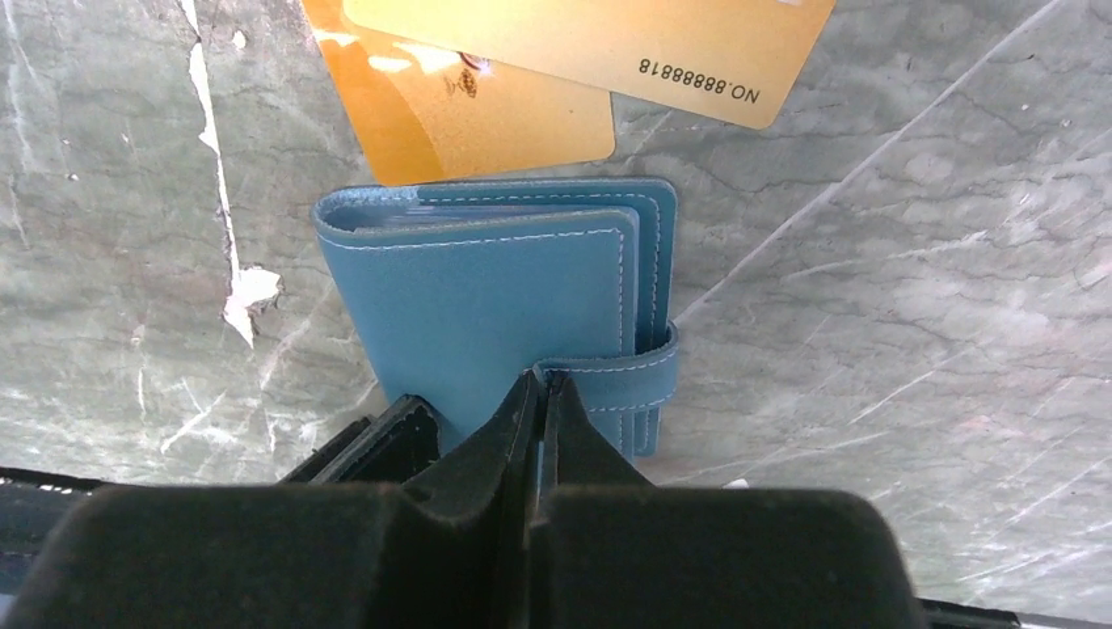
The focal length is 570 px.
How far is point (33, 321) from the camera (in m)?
0.164
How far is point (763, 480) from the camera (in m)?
0.211
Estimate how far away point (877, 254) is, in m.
0.139
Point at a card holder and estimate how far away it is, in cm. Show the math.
Position in the image: (504, 275)
Edge pixels: (353, 320), (666, 317)
Size in the image = sqrt((666 - 353)**2 + (320 - 317)**2) = 313 px
Real size ~ 7.8 cm
Distance from the camera = focal length * real size / size in the image = 570 * 7.8 / 313 = 14.2 cm
